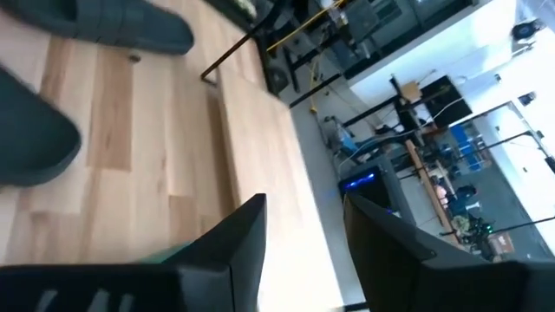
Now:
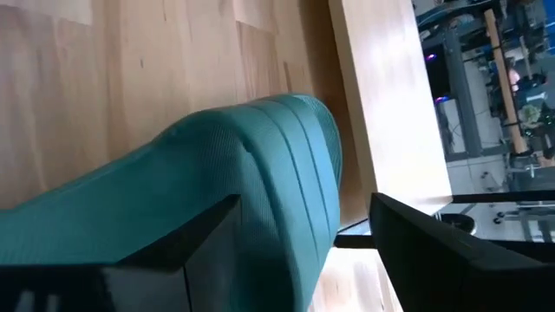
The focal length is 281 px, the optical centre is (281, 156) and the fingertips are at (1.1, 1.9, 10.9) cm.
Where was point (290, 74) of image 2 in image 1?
[204, 224]
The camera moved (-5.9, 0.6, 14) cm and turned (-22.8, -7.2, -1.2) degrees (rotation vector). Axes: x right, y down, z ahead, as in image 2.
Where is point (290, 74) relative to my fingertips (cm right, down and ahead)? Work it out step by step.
In image 1: (204, 224)
Lens distortion: small
With the camera's turn undone = (204, 224) rotated by (22.8, 7.2, 1.2) degrees = (242, 109)
Parallax in x = 242 - 290 = -48 px
Pixels from centre = 242 - 281 = -39 px
Depth = (focal length * move right - pixels from centre * move ahead) / parallax = (281 * (-5.9) - (-39) * 14) / (-48) = (-1657.9 - (-546)) / (-48) = -1111.9 / (-48) = 23.2 cm
Right of the camera = (x - centre x) * depth / focal length = (290 - 281) * 23.2 / 281 = 0.7 cm
Down from the camera = (y - centre y) * depth / focal length = (74 - 156) * 23.2 / 281 = -6.8 cm
From the fingertips = (right, down, depth) - fingertips = (0.7, -6.8, 23.2) - (1.1, 1.9, 10.9) = (-0.4, -8.7, 12.3) cm
Between the fingers? no
